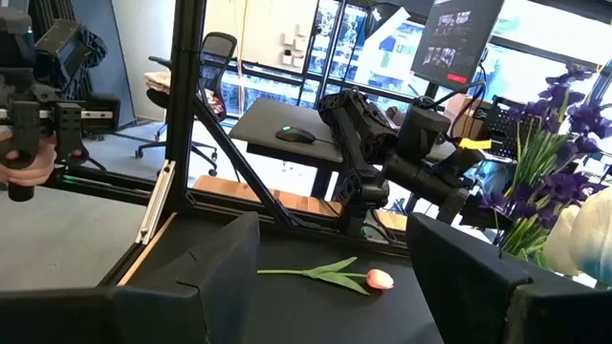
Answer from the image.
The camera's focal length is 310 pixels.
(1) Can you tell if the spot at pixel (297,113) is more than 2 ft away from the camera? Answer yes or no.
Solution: yes
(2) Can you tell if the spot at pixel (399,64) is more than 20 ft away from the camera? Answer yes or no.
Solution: no
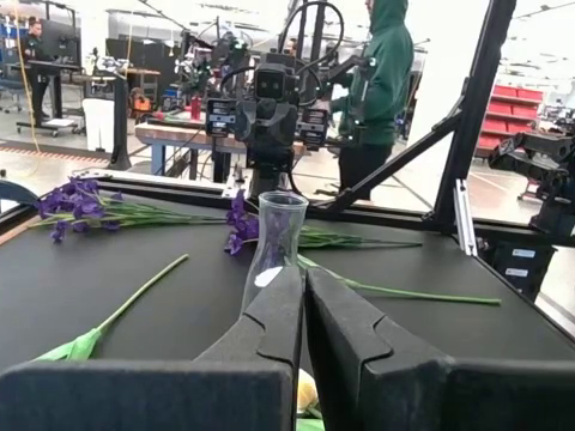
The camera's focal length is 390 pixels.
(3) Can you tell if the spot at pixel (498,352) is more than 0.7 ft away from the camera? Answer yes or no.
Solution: yes
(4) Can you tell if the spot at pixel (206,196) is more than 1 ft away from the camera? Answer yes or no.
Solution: yes
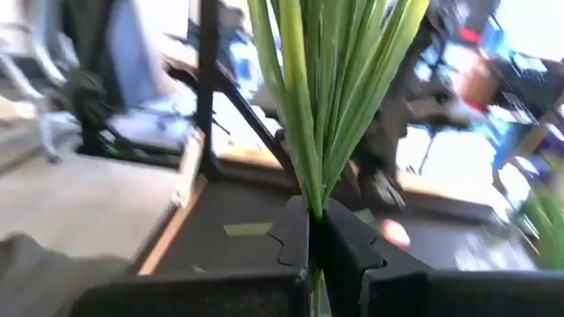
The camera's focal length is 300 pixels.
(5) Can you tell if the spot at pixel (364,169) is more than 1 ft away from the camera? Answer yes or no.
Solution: yes
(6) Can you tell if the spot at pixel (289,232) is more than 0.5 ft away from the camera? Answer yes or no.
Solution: no
